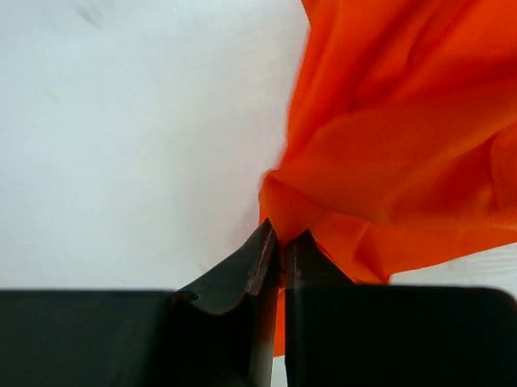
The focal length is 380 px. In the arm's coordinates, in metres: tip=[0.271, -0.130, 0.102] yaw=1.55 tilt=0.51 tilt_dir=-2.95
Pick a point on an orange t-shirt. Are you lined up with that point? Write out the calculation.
Orange t-shirt: at (449, 119)
Spot straight below the gripper: (282, 226)
Error right in the image ≈ 0.068 m
Error up in the image ≈ 0.036 m
Image right, in the arm's axes = (cos(yaw), sin(yaw)) = (cos(1.55), sin(1.55)) = (0.021, 1.000)
Image up, in the arm's axes = (-sin(yaw), cos(yaw)) = (-1.000, 0.021)
Move = error right × image right + error up × image up = 0.068 × (0.021, 1.000) + 0.036 × (-1.000, 0.021) = (-0.035, 0.069) m
Target = tip + move = (0.271, -0.130) + (-0.035, 0.069) = (0.236, -0.061) m
Length of the move = √((-0.035)² + 0.069²) = 0.077 m
Lined up (within 0.02 m)? 0.077 ≥ 0.02, so no
